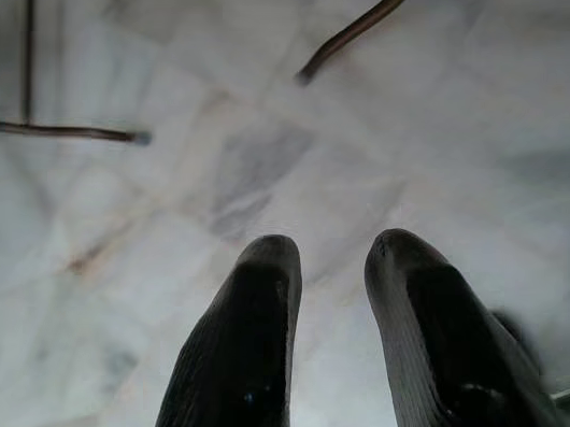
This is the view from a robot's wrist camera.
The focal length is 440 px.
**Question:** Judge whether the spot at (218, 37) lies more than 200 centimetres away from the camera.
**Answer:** no

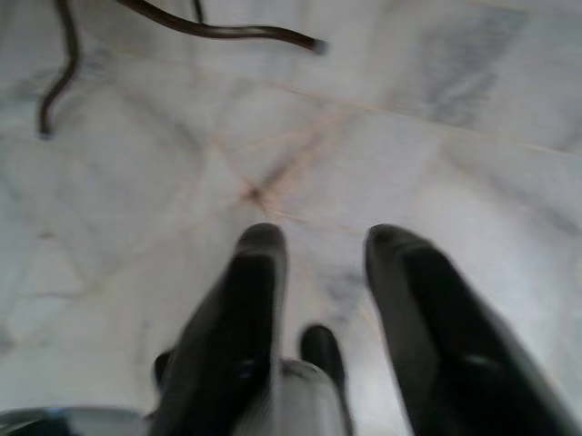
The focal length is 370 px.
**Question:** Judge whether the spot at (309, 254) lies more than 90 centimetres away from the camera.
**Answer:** no

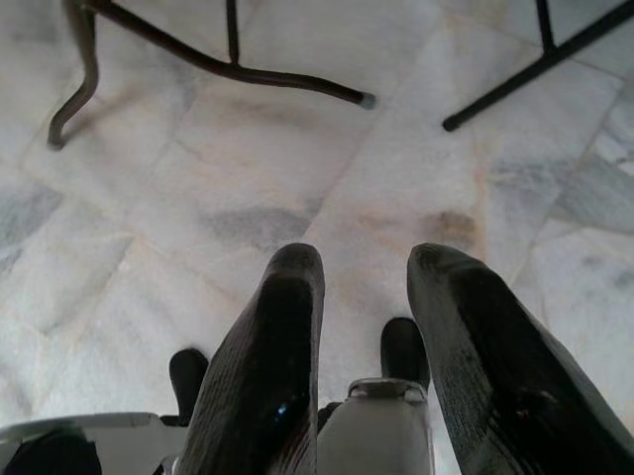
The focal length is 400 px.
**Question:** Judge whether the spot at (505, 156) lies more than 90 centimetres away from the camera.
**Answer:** no

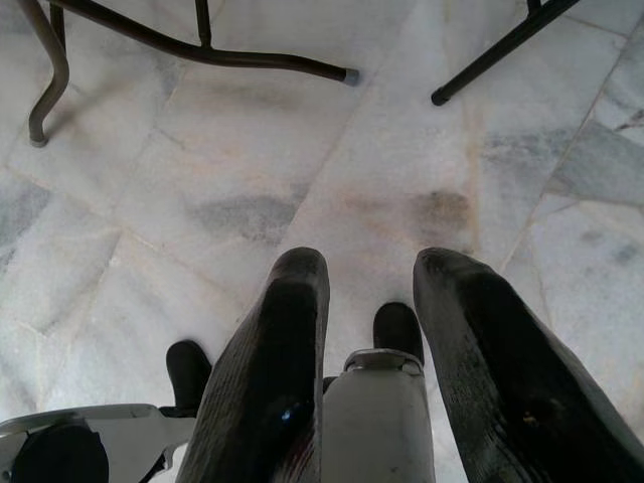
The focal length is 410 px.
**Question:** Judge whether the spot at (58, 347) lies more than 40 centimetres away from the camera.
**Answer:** yes

